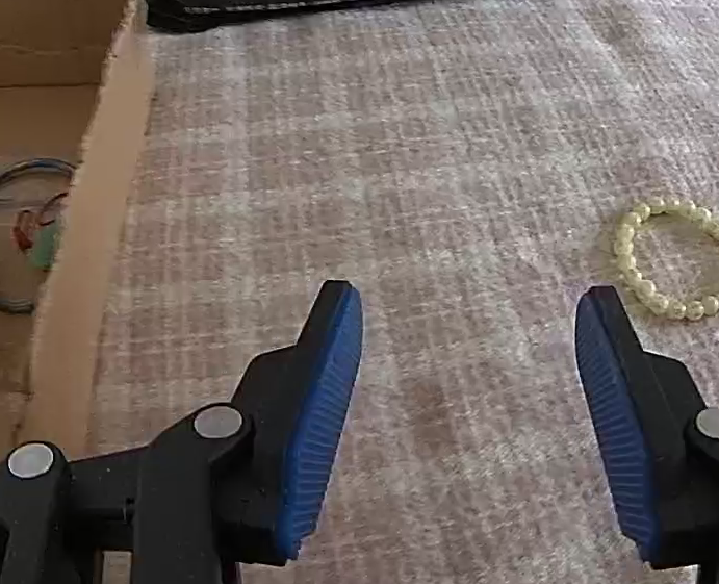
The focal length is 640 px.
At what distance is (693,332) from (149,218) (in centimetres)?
21.8

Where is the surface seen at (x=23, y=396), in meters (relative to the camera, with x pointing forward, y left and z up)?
(0.207, 0.121, -0.043)

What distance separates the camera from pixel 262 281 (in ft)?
0.782

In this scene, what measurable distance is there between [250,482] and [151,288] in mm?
170

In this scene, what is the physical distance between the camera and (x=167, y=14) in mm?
315

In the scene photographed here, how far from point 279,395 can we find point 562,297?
0.538 ft

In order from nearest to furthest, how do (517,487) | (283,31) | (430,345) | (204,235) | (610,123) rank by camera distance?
1. (517,487)
2. (430,345)
3. (204,235)
4. (610,123)
5. (283,31)

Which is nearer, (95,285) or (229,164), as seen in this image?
(95,285)

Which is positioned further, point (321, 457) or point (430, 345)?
point (430, 345)

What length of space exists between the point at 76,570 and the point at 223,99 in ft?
0.818

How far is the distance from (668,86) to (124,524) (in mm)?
316

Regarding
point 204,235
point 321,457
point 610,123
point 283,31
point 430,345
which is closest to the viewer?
point 321,457

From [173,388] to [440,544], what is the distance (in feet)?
0.331

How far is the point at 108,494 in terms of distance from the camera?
0.081m

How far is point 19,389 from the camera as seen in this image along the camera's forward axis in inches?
8.21

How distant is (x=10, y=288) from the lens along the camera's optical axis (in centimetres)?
22.9

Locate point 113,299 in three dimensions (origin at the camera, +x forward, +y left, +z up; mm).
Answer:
(234, 94, -7)

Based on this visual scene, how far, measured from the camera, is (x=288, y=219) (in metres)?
0.253

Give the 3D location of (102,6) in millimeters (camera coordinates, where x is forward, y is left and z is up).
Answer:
(253, 121, 120)

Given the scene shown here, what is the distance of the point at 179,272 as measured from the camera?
0.240 m

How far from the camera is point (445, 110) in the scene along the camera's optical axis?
0.283 metres

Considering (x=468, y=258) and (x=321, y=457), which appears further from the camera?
(x=468, y=258)

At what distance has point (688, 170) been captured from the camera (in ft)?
0.857
